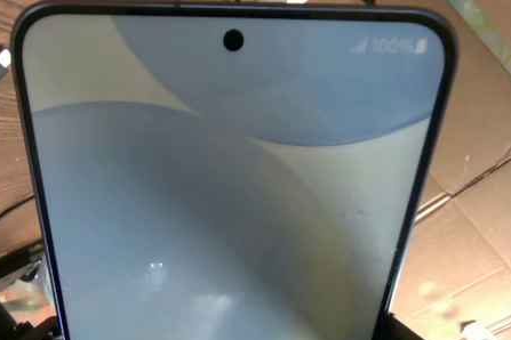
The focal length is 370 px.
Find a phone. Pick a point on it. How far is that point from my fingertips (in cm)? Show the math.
Where the fingertips would meet: at (205, 337), depth ≈ 9.5 cm
Phone: at (232, 120), depth ≈ 6.5 cm
Forward = object depth - fingertip depth = 6.5 - 9.5 = -3.0 cm
Right of the fingertips ≈ 0.5 cm
Down from the fingertips ≈ -4.9 cm
Straight-line distance = √(forward² + right² + down²) = √((-3.0)² + 0.5² + (-4.9)²) = 5.8 cm
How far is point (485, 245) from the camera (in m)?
0.788
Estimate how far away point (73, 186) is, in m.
0.071
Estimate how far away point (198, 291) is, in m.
0.081
